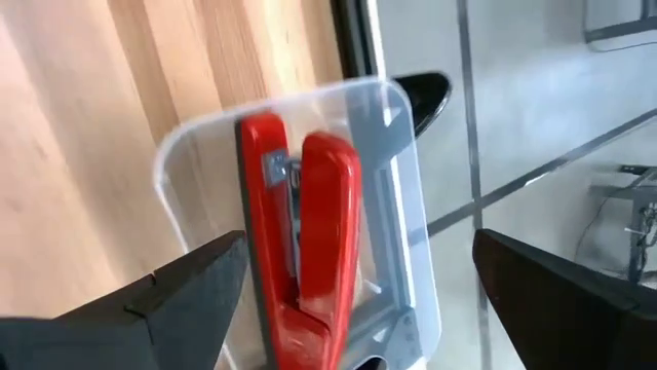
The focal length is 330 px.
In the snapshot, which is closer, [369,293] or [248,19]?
[248,19]

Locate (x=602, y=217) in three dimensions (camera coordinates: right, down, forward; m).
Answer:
(1.948, 0.222, 2.418)

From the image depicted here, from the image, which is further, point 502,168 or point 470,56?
point 502,168

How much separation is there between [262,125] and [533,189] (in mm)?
2144

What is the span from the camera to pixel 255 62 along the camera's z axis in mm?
220

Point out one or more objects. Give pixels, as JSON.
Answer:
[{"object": "clear plastic bin", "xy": [399, 134]}]

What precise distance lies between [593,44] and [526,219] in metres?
1.255

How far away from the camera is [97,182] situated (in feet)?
0.602

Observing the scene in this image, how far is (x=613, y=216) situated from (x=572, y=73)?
47.59 inches

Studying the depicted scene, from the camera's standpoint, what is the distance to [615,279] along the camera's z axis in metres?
0.072

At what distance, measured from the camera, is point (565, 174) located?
2.099 m

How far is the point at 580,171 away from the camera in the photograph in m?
2.190

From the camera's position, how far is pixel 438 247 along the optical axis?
66.64 inches

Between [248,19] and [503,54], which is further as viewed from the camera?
[503,54]

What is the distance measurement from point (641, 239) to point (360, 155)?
9.708ft

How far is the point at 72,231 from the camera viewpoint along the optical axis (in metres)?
0.180

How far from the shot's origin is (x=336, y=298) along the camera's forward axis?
0.632ft

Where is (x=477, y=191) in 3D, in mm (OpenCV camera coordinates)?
(744, 25, 1737)
